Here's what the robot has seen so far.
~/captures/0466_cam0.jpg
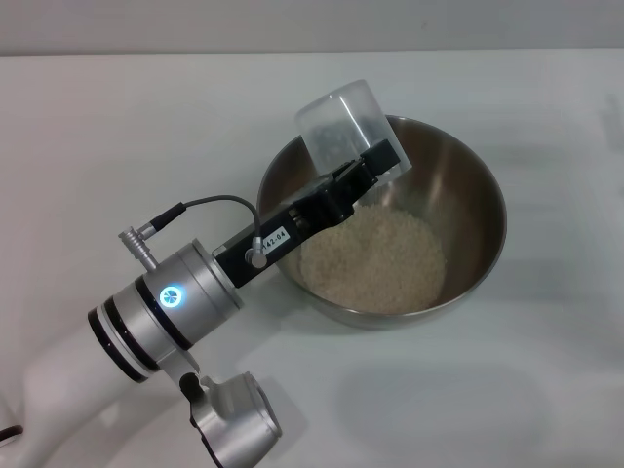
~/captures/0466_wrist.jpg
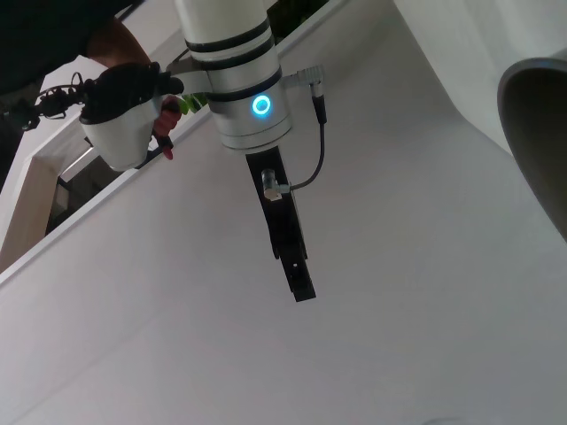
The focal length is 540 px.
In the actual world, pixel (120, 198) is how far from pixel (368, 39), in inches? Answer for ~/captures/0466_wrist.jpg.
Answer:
24.0
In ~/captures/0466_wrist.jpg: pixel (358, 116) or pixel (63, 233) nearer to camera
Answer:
pixel (358, 116)
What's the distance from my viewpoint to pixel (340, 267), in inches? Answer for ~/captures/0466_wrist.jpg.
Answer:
27.9
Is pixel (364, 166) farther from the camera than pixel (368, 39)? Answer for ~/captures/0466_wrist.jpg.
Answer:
No
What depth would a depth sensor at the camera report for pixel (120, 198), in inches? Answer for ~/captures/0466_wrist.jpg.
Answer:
46.3
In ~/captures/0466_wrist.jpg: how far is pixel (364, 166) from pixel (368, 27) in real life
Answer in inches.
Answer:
14.0
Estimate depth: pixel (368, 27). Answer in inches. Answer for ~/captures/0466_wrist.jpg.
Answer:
39.9
